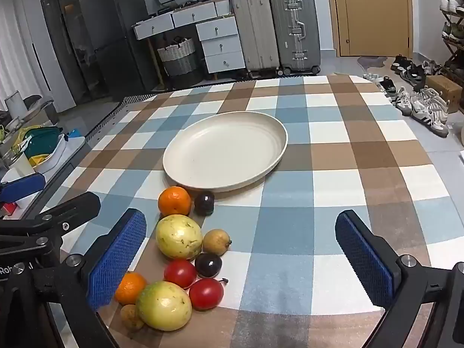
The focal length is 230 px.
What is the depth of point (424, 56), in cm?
166.8
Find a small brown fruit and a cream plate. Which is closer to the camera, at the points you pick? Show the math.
Small brown fruit: pixel (216, 241), depth ≈ 21.8 cm
Cream plate: pixel (224, 151), depth ≈ 37.5 cm
Depths: 21.8 < 37.5
Answer: small brown fruit
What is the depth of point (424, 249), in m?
0.169
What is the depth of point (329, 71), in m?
1.806
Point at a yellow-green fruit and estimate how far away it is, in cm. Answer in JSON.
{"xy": [164, 305], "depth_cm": 14.7}
